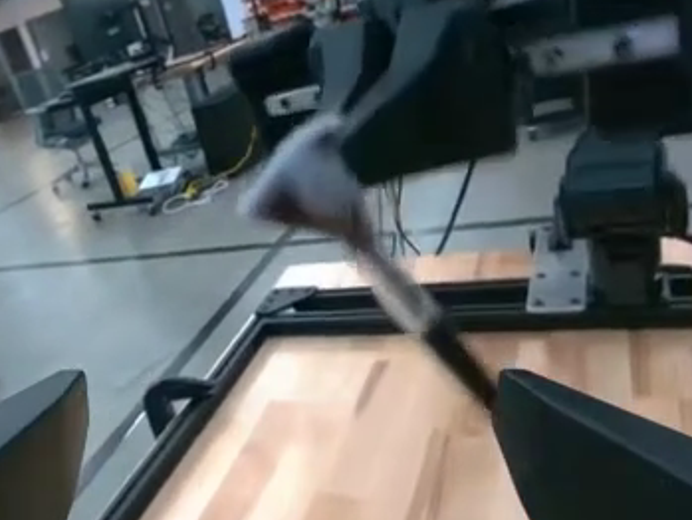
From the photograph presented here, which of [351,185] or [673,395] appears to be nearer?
[351,185]

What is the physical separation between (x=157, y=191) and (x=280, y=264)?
5.553 feet

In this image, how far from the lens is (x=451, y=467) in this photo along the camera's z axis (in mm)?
501

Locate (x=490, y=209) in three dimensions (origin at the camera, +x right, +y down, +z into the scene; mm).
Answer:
(643, -228, 3105)

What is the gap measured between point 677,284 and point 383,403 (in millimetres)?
288

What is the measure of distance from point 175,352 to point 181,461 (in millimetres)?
2064

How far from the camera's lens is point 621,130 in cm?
22.7

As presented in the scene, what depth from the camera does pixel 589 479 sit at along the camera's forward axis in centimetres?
8.8

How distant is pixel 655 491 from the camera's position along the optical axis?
7.8 centimetres

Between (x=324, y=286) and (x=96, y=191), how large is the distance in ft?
15.824

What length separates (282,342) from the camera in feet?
2.347

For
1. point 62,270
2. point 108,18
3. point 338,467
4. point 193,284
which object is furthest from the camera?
point 108,18

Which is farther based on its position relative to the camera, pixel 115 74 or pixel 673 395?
pixel 115 74

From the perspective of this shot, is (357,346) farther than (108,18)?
No

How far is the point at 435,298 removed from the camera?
70.7 centimetres

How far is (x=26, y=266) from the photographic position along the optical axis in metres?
3.893

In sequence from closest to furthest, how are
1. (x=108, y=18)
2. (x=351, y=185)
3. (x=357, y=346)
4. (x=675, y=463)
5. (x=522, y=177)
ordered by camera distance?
(x=675, y=463) < (x=351, y=185) < (x=357, y=346) < (x=522, y=177) < (x=108, y=18)

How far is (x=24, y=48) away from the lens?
5270mm

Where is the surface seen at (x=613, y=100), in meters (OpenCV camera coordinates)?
(0.083, -0.050, 0.222)

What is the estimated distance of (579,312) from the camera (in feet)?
2.051

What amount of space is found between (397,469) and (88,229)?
423.8 centimetres

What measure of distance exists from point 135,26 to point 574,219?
13.566 ft

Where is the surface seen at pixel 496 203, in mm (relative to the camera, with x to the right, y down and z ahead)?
(680, -259, 3158)
